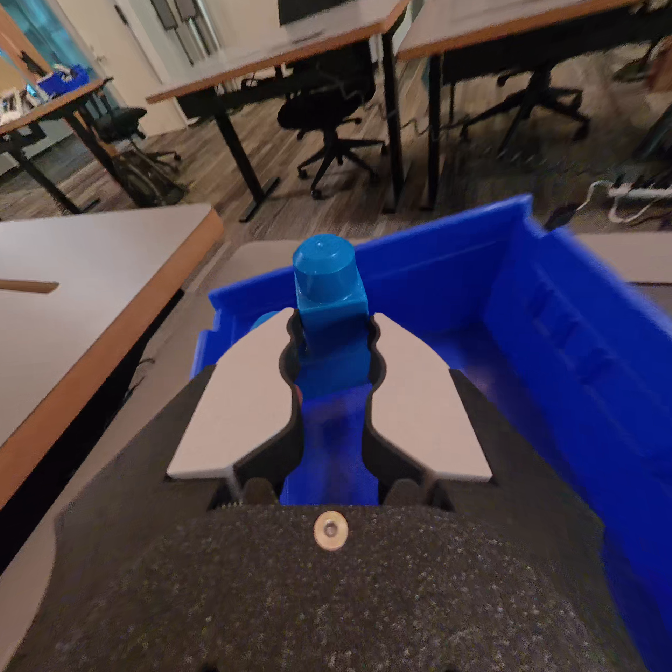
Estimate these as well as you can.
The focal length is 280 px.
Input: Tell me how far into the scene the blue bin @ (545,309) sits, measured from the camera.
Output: Estimated at 0.167 m.
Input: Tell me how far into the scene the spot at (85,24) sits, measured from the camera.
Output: Estimated at 3.386 m.
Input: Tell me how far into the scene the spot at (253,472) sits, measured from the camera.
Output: Estimated at 0.065 m.
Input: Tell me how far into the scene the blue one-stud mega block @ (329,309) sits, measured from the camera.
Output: Estimated at 0.124 m.
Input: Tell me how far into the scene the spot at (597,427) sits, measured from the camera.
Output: Estimated at 0.147 m.
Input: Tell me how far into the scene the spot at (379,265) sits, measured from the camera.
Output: Estimated at 0.193 m.
